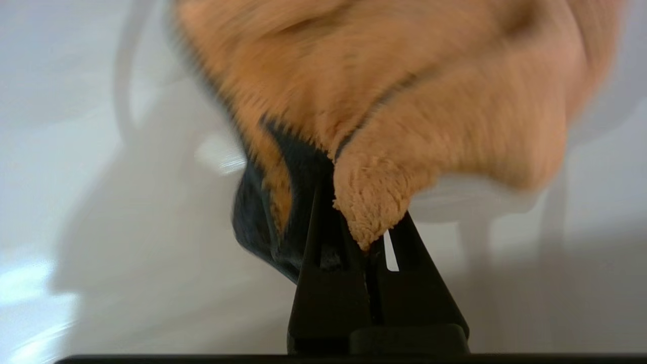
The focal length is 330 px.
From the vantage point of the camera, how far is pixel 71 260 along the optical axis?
15.7 centimetres

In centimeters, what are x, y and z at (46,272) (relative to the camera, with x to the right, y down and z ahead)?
(-13.6, 4.2, 15.8)

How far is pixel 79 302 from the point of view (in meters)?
0.163

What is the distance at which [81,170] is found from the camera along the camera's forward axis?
0.475 feet

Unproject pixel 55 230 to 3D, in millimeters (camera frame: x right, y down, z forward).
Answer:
(-126, 20, 152)

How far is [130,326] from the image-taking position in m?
0.166

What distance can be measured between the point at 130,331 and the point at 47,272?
49 millimetres

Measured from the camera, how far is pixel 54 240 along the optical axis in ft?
0.504

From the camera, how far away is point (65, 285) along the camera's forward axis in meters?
0.160

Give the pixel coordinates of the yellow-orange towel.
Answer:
[404,101]

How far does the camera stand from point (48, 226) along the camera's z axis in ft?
0.498

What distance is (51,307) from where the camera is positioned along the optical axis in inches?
6.44
